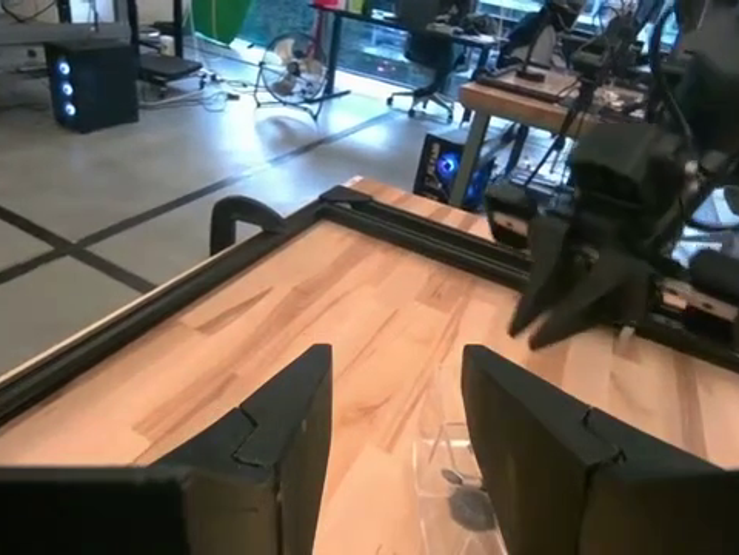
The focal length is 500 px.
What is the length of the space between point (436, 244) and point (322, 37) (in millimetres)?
4252

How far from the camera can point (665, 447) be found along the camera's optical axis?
6.4 centimetres

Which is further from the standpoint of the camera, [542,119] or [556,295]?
[542,119]

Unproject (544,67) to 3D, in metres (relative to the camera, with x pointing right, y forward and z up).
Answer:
(0.808, 2.329, 0.974)

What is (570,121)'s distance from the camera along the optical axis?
62.46 inches

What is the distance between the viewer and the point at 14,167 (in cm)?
255.6

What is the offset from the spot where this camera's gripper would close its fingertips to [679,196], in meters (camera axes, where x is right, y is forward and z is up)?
(0.173, 0.183, 0.067)

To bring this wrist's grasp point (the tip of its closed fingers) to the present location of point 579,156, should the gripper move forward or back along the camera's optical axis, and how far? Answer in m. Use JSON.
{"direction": "forward", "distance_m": 0.181}

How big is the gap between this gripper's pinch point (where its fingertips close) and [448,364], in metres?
0.395

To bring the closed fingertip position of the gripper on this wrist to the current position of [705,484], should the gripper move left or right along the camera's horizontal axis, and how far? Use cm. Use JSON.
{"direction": "right", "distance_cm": 2.2}

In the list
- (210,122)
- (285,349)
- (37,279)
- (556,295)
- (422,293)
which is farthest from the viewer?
(210,122)

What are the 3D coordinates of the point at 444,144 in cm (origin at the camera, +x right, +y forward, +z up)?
(36.0, 243.3, 64.5)

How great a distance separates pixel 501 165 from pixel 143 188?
1.923m

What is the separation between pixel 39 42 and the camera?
297.7 cm

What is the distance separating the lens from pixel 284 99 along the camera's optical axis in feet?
13.767

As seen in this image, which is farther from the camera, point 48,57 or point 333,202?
point 48,57

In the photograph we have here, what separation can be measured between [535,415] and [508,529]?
2.4 cm

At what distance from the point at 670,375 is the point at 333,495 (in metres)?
0.399

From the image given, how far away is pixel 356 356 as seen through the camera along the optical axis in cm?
47.9

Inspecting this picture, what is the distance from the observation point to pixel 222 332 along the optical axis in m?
0.476

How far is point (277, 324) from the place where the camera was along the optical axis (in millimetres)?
500

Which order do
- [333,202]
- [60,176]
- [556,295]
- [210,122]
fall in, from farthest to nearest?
[210,122]
[60,176]
[333,202]
[556,295]

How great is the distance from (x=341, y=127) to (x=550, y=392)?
13.557 ft

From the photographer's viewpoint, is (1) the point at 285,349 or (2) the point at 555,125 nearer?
(1) the point at 285,349

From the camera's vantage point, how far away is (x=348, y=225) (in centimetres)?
70.6

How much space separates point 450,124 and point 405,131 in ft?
1.427

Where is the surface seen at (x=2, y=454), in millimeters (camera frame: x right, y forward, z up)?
(-252, 330, -121)
